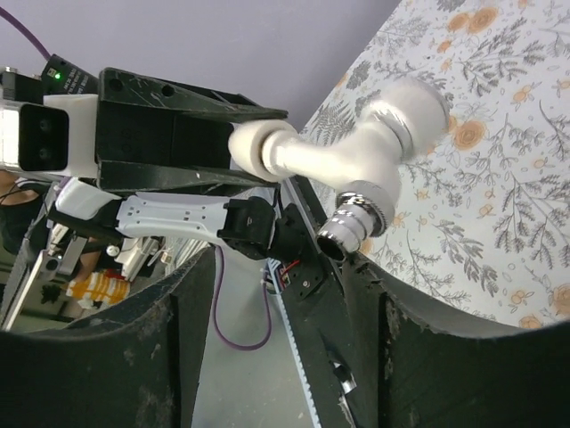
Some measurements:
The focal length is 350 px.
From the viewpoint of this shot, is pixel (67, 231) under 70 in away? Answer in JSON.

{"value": true}

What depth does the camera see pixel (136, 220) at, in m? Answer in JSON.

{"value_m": 0.568}

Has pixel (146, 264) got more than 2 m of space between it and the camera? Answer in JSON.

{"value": false}

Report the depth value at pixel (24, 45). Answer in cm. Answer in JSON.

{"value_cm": 60.0}

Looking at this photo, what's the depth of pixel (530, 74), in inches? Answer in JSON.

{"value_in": 15.6}

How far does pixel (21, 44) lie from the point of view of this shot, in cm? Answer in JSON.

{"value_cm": 59.7}

